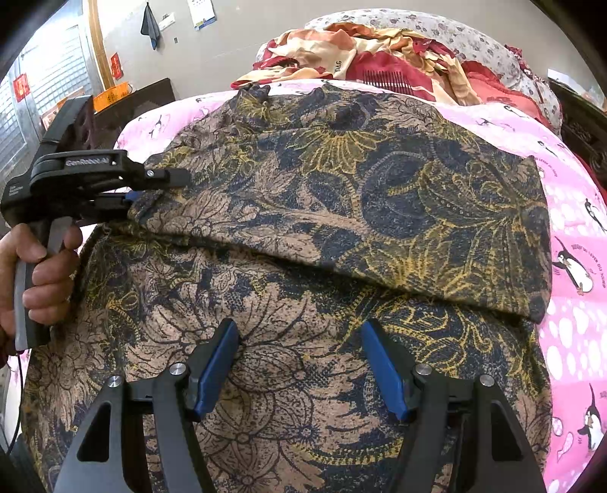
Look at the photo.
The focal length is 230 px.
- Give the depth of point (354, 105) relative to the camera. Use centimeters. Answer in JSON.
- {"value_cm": 20.2}
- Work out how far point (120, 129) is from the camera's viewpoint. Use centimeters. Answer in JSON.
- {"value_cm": 112.1}
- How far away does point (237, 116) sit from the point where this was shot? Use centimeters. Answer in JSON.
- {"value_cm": 22.5}
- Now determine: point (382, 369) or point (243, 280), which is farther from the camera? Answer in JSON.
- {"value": "point (243, 280)"}
